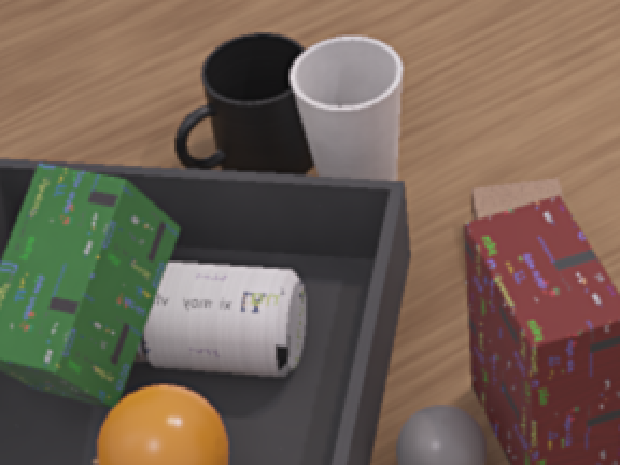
1. Given 400 millimeters, is the box at [547, 349] nearer the camera than that?
no
2. Give the depth of the spot at pixel [265, 117] relative to the camera. Give it in millimetres. Roughly is fine.
roughly 1144 millimeters
3. Which lies at the greater depth: the jar at [227, 319] or the spot at pixel [300, 164]?
the spot at pixel [300, 164]
4. What's the distance to the cup at [354, 130] from the camera position (millimetres)? Roughly is fine.
roughly 1089 millimeters
